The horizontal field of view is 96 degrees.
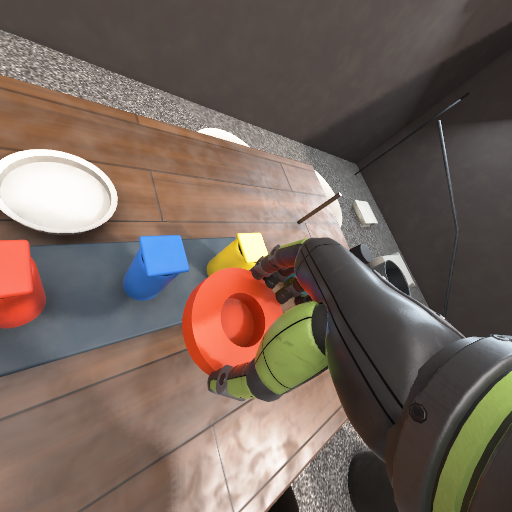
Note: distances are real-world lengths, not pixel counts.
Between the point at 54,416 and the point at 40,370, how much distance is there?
1.82 inches

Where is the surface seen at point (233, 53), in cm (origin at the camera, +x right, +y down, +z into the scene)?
(-15.4, -138.2, 156.0)

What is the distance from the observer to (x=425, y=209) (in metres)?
2.996

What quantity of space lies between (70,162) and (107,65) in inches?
64.62

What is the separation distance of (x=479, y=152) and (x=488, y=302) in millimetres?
1710

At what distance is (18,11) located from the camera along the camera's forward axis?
109.1cm

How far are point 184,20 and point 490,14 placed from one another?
8.304ft

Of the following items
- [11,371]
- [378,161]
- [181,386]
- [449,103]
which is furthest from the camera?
[378,161]

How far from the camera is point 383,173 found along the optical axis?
3.331 m

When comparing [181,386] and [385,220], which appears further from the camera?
[385,220]

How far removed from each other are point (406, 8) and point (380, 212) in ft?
7.298

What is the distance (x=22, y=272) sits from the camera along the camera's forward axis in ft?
0.537

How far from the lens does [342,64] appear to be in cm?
190.3

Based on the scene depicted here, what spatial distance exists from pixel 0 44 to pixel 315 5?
1.741 meters

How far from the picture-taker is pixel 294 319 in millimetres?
98

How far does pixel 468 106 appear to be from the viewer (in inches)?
102.81

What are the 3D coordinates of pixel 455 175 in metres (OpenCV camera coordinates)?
(2.397, -0.967, 2.747)

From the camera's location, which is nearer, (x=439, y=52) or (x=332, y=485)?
(x=332, y=485)

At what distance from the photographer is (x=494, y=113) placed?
2.467m

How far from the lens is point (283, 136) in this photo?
248.7cm

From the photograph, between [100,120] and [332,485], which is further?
[332,485]

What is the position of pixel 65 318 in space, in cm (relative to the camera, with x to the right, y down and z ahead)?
(-20.6, 6.8, 24.8)

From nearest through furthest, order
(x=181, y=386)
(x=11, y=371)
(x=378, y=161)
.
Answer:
(x=11, y=371)
(x=181, y=386)
(x=378, y=161)
